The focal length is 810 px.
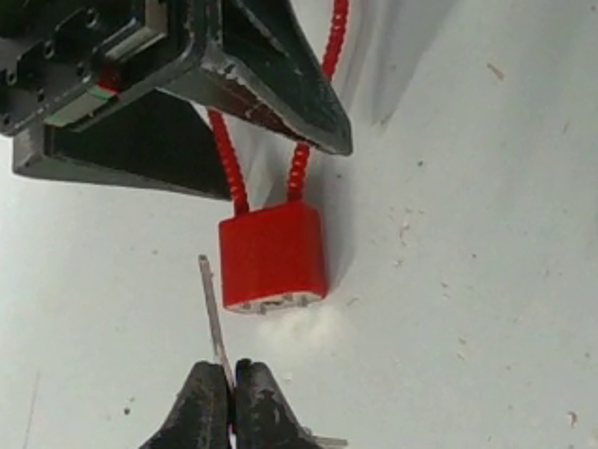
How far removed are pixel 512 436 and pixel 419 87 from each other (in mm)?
115

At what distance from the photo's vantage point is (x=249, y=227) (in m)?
0.269

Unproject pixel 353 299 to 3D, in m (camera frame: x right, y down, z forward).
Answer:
(0.017, 0.024, 0.264)

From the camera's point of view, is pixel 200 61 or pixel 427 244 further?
pixel 427 244

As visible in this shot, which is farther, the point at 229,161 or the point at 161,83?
the point at 229,161

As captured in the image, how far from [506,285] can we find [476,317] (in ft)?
0.041

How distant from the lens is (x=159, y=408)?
295 millimetres

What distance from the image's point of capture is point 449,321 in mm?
244

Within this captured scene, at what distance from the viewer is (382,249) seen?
26.4 centimetres

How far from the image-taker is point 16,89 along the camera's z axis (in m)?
0.223

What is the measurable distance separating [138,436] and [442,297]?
0.420 feet

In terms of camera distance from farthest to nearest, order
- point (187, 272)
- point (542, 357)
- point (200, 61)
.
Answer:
point (187, 272) → point (542, 357) → point (200, 61)

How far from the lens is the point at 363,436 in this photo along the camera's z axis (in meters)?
0.249

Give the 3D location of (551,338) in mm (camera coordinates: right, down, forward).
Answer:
(69, 32, 227)

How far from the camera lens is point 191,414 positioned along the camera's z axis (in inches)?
4.36

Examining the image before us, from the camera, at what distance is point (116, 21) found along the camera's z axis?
195mm

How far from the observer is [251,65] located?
0.749 ft

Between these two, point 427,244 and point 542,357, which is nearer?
point 542,357

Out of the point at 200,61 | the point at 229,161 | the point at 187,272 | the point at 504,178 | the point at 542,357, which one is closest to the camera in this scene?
the point at 200,61

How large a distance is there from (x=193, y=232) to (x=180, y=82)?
108 mm

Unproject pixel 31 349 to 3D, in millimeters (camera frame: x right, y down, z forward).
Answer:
(-117, 55, 342)

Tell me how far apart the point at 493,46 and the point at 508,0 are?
15 mm

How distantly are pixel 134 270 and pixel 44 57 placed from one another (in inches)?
4.96
